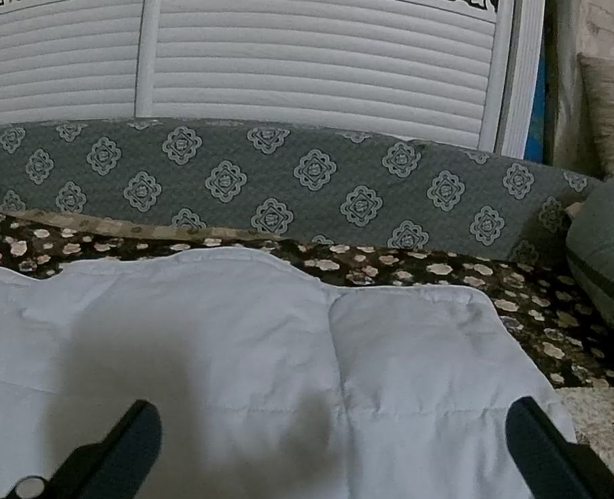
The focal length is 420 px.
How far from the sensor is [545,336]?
0.63 meters

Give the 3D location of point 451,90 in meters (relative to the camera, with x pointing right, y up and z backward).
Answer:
(0.384, 0.438, -1.051)

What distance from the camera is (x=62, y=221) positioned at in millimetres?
792

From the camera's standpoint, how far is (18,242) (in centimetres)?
68.7

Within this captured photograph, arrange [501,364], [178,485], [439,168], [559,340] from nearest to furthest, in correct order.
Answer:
1. [178,485]
2. [501,364]
3. [559,340]
4. [439,168]

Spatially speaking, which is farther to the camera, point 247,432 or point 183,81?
point 183,81

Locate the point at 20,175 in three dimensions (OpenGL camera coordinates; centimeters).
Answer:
(-65.9, 17.9, -80.0)

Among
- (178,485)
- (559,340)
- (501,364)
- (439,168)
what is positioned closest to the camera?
(178,485)

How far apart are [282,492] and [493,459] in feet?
0.50

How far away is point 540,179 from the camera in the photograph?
90.5 cm

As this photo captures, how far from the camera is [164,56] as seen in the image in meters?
0.97

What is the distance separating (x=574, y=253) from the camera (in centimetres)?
77.9

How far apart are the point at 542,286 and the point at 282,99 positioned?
0.76 metres

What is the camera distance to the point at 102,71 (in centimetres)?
97.4

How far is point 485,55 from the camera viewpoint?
1.00 meters

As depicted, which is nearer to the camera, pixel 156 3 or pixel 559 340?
pixel 559 340

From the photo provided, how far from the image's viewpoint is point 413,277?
0.79m

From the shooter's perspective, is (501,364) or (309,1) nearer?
(501,364)

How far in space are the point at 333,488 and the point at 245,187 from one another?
71.1cm

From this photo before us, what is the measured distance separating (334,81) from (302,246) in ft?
1.51

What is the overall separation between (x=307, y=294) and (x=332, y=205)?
0.51 metres

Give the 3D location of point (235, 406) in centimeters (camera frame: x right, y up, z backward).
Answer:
(-4.9, -10.5, -27.0)

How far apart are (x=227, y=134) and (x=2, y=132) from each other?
562 mm
